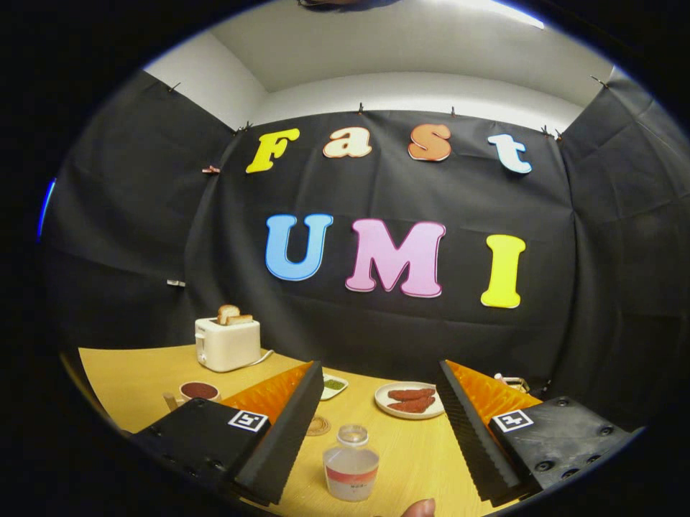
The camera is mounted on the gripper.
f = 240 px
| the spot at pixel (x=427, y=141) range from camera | 89 centimeters |
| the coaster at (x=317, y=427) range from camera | 33 centimeters |
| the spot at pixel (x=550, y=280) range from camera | 60 centimeters |
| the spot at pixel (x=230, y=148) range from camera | 132 centimeters |
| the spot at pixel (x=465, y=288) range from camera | 71 centimeters |
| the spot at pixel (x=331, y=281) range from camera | 89 centimeters |
